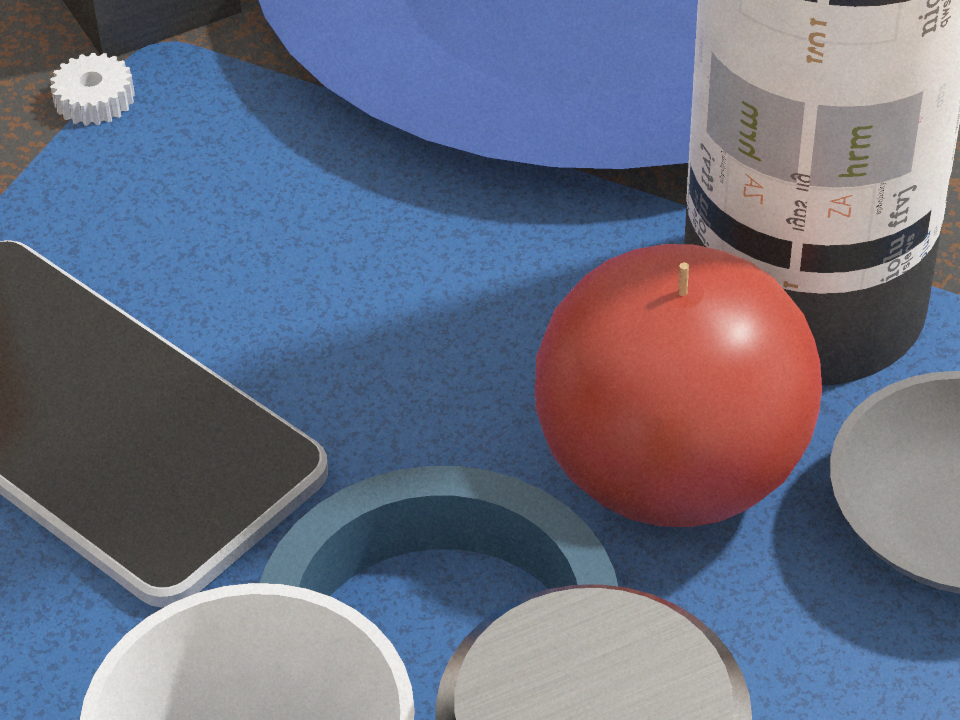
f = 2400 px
* **the spot at pixel 329,555 → the gear at 92,89 length:** 8.8 inches
* **Euclidean the spot at pixel 326,704–the spot at pixel 408,651:** 4.0 inches
* **the gear at 92,89 or the spot at pixel 326,704 in front:** the spot at pixel 326,704
* **the spot at pixel 408,651 distance from lens:** 25.8 inches
* **the spot at pixel 469,172 to the spot at pixel 657,61 straight line:** 3.2 inches
* **the spot at pixel 657,61 range from camera:** 32.1 inches
* **nearer to lens (the spot at pixel 329,555 / the spot at pixel 162,27):** the spot at pixel 329,555
